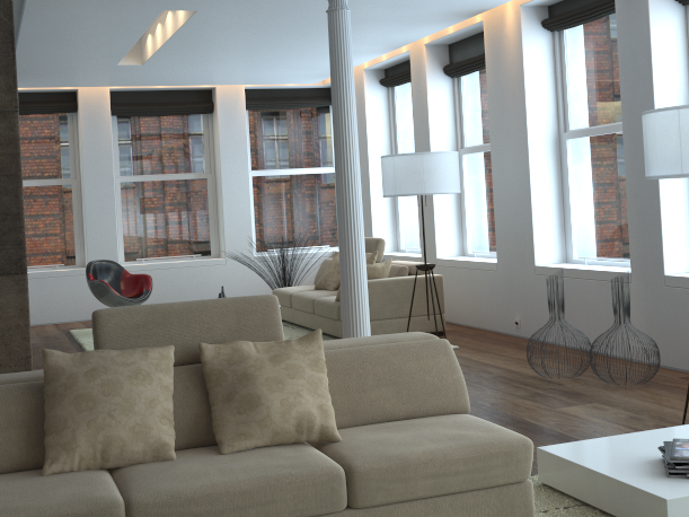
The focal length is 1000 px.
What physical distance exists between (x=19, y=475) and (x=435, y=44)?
805 cm

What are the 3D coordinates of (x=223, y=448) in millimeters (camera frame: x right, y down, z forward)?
(-459, 720, 3847)

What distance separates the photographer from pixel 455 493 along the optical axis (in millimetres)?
3821

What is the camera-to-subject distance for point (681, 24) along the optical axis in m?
7.28

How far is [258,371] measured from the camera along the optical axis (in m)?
4.01

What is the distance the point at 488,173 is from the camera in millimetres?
10325

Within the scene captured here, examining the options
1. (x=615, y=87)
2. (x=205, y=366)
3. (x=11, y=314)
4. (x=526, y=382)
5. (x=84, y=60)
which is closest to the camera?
(x=205, y=366)

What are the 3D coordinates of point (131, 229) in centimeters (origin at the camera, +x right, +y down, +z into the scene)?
(-287, -39, 1341)

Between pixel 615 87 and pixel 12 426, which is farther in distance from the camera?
pixel 615 87

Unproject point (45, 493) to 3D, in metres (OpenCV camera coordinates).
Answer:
(-1.02, 0.80, 3.45)

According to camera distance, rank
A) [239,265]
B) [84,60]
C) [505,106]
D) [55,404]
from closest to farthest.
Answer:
[55,404], [505,106], [84,60], [239,265]

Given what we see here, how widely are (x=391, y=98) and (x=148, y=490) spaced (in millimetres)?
9629

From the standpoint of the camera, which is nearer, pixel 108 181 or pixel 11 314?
pixel 11 314

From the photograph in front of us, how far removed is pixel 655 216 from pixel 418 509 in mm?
4251

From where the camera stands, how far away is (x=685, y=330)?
712 centimetres

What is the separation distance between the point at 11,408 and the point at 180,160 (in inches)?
395

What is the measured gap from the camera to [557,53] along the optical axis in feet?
29.3

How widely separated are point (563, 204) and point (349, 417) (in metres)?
5.34

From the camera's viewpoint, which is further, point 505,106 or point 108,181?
point 108,181

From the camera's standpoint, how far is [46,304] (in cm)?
1275

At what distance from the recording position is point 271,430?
154 inches

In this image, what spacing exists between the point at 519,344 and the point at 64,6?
4.76 metres

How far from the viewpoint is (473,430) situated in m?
4.04
